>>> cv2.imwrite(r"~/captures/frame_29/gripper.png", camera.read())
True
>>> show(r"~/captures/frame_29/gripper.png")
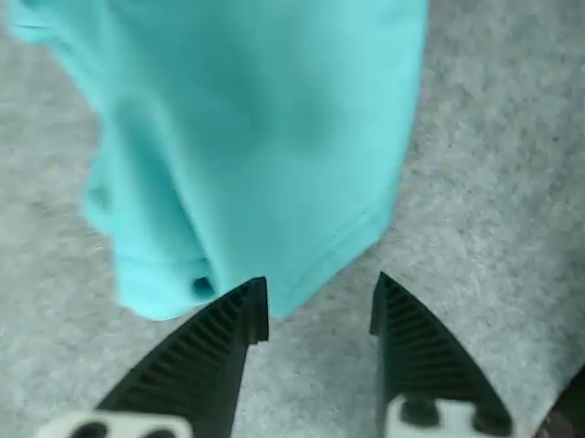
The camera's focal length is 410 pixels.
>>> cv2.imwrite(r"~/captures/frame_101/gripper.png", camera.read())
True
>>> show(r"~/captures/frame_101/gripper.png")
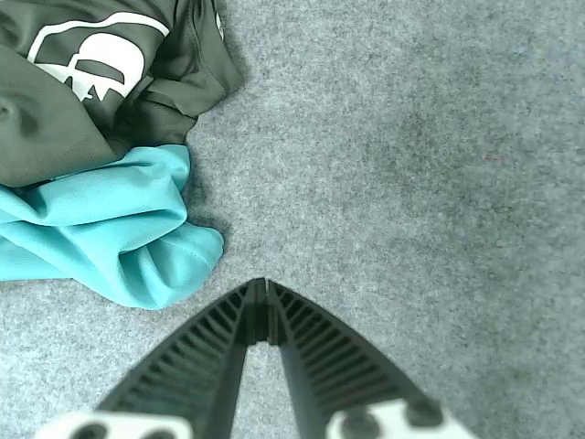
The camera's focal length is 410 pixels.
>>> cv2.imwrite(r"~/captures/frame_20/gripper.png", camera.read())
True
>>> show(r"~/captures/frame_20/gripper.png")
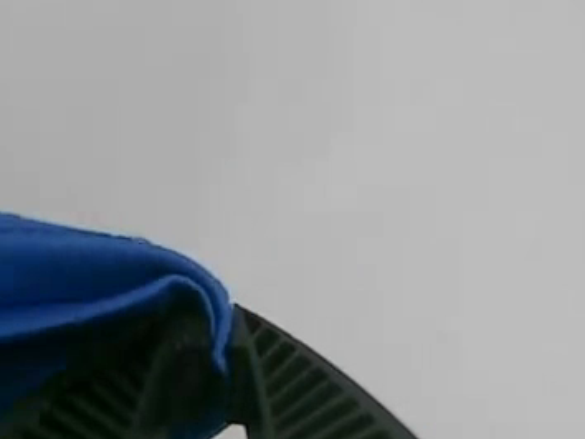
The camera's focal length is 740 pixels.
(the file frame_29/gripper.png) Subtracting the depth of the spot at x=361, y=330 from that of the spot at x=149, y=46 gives -3.3 cm.
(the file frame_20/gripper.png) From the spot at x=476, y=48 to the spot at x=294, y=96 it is 9.9 cm.
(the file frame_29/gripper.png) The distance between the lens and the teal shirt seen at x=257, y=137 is 19.7 cm.
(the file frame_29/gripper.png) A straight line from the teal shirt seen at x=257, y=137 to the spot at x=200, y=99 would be 3.1 cm long.
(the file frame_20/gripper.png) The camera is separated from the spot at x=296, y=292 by 39.7 cm.
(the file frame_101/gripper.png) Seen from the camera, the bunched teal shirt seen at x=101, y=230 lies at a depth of 23.3 cm.
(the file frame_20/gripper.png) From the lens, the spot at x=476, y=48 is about 39.4 cm away.
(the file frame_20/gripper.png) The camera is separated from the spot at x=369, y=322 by 39.5 cm.
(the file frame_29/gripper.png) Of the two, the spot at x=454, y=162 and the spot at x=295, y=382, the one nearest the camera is the spot at x=454, y=162.
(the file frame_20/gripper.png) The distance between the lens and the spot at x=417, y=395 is 39.7 cm.
